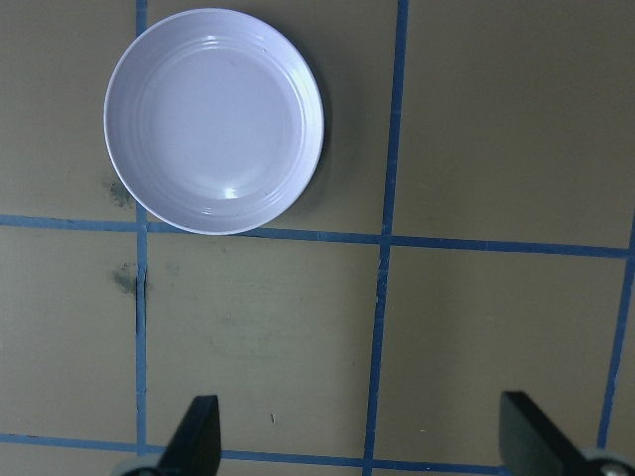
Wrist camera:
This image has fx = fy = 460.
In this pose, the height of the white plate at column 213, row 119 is 2.4 cm.
